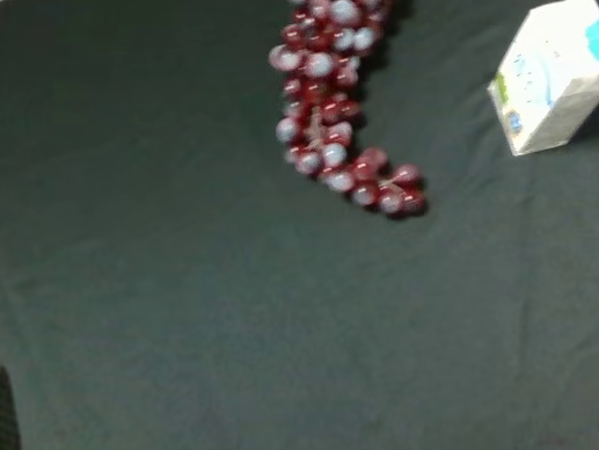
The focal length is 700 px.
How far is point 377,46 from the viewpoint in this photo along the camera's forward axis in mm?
599

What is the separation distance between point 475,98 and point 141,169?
0.908 ft

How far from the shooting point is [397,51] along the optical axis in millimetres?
599

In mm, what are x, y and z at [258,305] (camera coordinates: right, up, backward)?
(-30, -59, -512)

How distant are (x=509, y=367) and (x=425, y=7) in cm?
31.1

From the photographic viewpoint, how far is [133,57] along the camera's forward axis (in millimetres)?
583

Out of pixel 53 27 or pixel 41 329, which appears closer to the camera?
pixel 41 329

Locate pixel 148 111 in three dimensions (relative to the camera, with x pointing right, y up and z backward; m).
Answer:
(-0.121, 0.091, -0.565)

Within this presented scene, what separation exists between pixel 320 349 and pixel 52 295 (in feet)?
0.65

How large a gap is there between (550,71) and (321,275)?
215mm

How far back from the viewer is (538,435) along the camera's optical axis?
48.8 cm

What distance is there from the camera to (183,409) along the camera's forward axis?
0.48m

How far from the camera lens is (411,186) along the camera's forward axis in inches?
21.29

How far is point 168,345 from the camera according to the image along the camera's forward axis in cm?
49.7

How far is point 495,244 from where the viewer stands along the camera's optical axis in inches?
21.24

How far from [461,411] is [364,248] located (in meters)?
0.13

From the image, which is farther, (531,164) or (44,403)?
(531,164)

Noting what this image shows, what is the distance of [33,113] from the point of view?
558 millimetres

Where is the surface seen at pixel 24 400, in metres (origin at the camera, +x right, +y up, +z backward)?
(-0.187, -0.120, -0.478)

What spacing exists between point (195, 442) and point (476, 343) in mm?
209
